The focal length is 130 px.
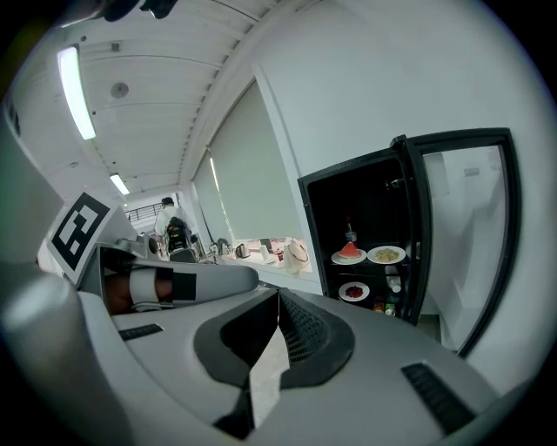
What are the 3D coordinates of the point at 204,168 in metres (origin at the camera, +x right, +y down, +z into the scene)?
(-1.616, -1.214, 2.505)

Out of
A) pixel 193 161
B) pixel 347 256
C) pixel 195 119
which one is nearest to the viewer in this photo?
pixel 347 256

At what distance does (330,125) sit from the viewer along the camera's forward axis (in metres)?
0.644

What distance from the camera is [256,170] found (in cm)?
142.6

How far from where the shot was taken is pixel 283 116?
83.4 cm

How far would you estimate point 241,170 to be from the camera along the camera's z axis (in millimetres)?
1621

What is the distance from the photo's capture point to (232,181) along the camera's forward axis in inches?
72.29

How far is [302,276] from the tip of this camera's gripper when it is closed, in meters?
1.103

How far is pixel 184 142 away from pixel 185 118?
718mm

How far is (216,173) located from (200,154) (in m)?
0.850

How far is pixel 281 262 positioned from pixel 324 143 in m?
1.142

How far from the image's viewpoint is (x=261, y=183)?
1431 mm

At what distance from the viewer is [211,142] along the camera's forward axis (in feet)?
6.785

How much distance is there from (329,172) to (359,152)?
39.1 cm

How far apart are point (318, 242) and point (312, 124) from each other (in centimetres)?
75.3

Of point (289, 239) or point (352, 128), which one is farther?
point (289, 239)

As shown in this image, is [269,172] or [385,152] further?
[269,172]

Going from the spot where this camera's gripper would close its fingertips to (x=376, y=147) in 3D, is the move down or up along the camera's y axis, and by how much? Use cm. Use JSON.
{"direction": "up", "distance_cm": 44.6}

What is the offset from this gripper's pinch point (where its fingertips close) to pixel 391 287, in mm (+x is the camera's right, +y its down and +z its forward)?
(514, 231, 350)

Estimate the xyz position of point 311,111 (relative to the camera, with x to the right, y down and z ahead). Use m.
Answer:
(0.206, -0.733, 0.690)

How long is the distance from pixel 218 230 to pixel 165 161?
85.53 inches

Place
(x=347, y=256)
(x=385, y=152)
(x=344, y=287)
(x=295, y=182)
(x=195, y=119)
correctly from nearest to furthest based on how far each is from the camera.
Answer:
(x=385, y=152), (x=347, y=256), (x=344, y=287), (x=295, y=182), (x=195, y=119)

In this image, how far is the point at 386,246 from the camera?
46.9 centimetres

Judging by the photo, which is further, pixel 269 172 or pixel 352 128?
pixel 269 172

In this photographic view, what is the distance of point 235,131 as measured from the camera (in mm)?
1511

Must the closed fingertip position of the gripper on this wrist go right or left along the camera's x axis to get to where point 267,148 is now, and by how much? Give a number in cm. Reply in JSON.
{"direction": "left", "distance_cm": 11.3}

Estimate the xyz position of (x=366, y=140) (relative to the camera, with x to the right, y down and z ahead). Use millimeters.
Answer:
(458, -439, 545)
